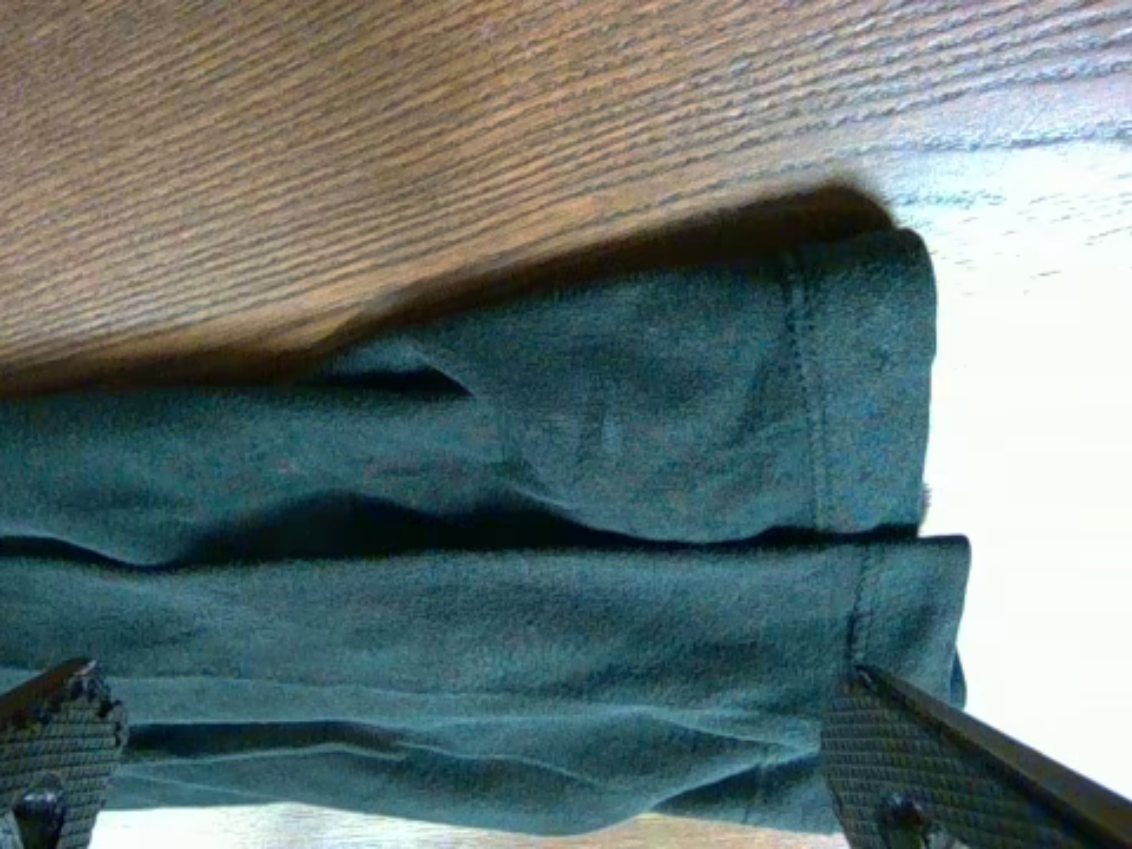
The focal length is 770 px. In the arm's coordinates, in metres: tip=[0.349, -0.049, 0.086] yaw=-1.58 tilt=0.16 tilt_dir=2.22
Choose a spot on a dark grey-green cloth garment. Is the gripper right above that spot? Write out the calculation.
Dark grey-green cloth garment: pixel (479, 581)
Going straight down, the gripper lands at: (522, 382)
Offset right in the image ~ -0.009 m
Offset up in the image ~ -0.054 m
Image right, in the arm's axes = (cos(yaw), sin(yaw)) = (cos(-1.58), sin(-1.58)) = (-0.009, -1.000)
Image up, in the arm's axes = (-sin(yaw), cos(yaw)) = (1.000, -0.009)
Move = offset right * image right + offset up * image up = -0.009 * (-0.009, -1.000) + (-0.054) * (1.000, -0.009) = (-0.054, 0.009) m
Target = tip + move = (0.349, -0.049) + (-0.054, 0.009) = (0.295, -0.040) m
Distance to move = sqrt((-0.054)**2 + 0.009**2) = 0.055 m
Lined up (within 0.02 m)? 0.055 >= 0.02, so no
